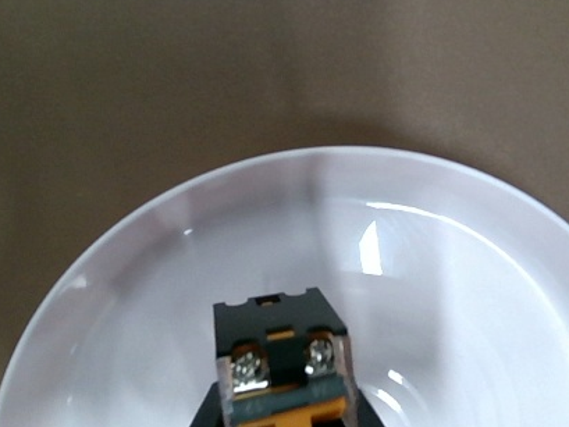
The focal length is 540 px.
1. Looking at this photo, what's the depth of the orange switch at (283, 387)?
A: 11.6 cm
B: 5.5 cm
A
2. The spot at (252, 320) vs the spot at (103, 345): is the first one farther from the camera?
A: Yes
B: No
B
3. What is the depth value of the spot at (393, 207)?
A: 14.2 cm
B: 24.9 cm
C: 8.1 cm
A
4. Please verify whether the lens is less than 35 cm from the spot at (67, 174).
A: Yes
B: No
A
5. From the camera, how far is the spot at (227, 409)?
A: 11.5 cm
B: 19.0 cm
A
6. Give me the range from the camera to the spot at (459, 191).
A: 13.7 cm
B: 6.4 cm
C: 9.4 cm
A
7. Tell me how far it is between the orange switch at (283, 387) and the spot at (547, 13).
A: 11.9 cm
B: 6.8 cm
A
